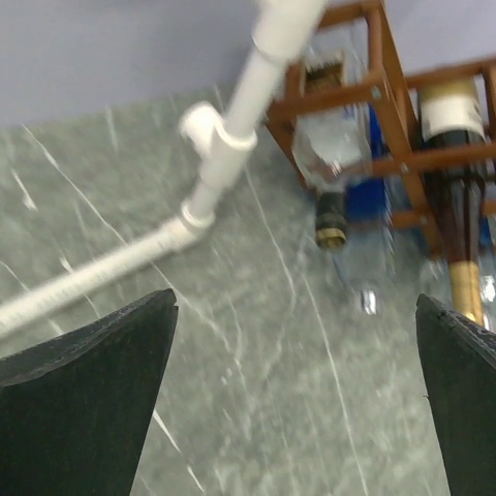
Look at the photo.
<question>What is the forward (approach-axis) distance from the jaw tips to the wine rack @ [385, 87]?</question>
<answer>Roughly 26.9 cm ahead of the tips.</answer>
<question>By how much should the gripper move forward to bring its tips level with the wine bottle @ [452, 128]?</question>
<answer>About 33.9 cm, forward only.</answer>
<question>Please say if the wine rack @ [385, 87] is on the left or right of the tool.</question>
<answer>The answer is right.</answer>
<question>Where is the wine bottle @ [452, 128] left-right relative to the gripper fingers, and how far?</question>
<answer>15.7 cm right.</answer>
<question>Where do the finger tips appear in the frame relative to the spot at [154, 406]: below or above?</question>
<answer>In the frame, the finger tips are above the spot at [154, 406].</answer>
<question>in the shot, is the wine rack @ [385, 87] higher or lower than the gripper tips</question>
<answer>The wine rack @ [385, 87] is higher in the shot.</answer>
